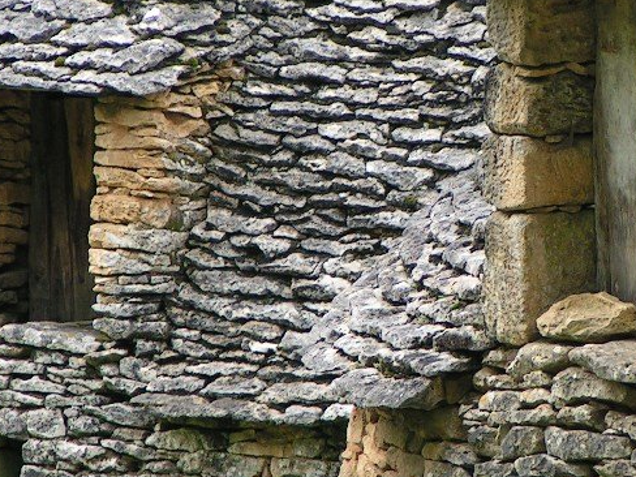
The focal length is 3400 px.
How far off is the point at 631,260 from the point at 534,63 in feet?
2.77

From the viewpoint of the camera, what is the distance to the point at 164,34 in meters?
17.5

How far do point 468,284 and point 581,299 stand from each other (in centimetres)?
99

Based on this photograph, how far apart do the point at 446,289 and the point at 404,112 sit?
3.42 meters

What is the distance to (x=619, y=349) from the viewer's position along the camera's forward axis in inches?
488

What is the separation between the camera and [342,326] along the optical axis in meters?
15.7

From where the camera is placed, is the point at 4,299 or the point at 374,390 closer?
the point at 374,390

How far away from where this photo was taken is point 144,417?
59.4ft

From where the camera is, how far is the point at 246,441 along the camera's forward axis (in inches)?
696

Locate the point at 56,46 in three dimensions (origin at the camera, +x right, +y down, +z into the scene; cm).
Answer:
(-136, -100, 1772)

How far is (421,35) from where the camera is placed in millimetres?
17395

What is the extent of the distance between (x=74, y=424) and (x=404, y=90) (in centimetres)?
275

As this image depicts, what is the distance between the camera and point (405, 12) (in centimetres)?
1763

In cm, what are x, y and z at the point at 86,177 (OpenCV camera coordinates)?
(-137, -36, 2019)

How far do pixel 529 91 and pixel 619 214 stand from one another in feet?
1.96

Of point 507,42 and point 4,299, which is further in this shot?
point 4,299

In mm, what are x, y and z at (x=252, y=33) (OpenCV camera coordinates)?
(-348, -1085, 17953)

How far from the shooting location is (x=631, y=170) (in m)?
12.9

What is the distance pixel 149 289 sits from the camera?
17890 millimetres

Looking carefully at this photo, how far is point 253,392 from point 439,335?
3824 mm

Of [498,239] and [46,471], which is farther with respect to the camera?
[46,471]
